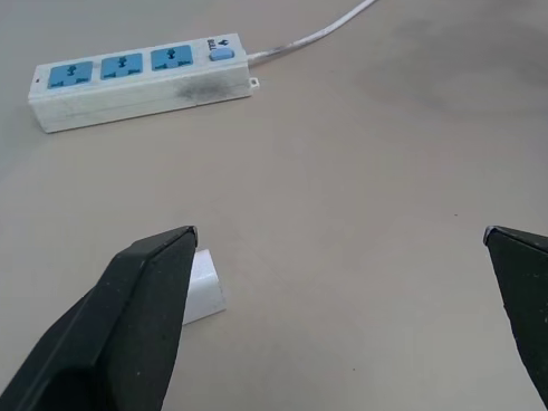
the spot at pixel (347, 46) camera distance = 426 mm
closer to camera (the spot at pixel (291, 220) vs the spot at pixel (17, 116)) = The spot at pixel (291, 220)
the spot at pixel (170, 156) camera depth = 346 mm
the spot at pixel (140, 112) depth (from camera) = 372 mm
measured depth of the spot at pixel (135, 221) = 302 mm
